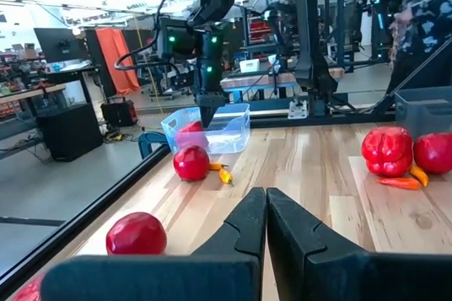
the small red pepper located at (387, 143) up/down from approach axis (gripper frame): 7.1 cm down
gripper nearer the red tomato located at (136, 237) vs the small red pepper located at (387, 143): red tomato
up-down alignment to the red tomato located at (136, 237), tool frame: 13.4 cm down
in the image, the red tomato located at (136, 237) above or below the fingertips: below
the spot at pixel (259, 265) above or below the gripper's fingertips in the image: below
